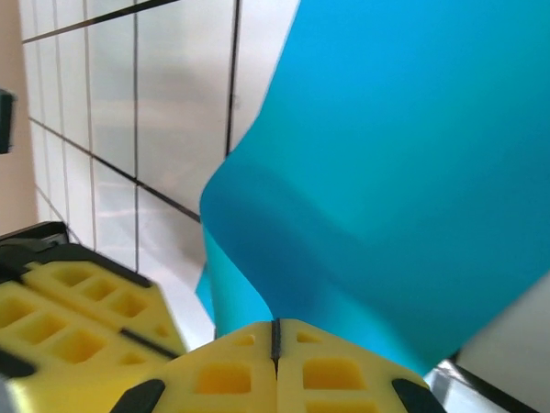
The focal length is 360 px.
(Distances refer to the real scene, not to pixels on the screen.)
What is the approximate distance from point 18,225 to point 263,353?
2.124 ft

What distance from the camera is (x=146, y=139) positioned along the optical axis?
0.689ft

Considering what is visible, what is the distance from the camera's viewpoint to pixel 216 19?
14.5 centimetres

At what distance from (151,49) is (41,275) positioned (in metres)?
0.13

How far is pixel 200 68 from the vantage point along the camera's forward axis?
158 millimetres

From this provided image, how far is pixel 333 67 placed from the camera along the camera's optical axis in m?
0.10

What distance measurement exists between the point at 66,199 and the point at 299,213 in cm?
36.1

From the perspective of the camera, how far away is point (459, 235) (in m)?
0.08

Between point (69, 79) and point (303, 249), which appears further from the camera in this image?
point (69, 79)

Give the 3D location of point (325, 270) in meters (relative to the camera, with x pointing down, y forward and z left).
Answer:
(0.020, 0.116, -0.016)

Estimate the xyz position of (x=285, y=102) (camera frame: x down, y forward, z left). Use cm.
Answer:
(-3.5, 12.1, -0.3)

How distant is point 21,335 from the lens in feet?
0.30

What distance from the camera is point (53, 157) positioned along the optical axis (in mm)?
419

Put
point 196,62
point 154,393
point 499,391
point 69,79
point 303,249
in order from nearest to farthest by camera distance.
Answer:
1. point 154,393
2. point 499,391
3. point 303,249
4. point 196,62
5. point 69,79

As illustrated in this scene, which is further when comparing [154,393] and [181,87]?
[181,87]

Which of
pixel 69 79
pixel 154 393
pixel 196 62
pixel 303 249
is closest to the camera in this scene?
pixel 154 393

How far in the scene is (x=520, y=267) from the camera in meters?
0.07

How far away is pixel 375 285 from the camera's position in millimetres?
102

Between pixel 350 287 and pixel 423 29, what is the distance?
0.232 ft

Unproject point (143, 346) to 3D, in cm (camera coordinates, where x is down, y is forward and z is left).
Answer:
(3.9, 10.0, 3.7)

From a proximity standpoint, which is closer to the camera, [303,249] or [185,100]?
[303,249]

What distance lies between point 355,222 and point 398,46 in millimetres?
47

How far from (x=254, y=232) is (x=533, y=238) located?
3.52 inches
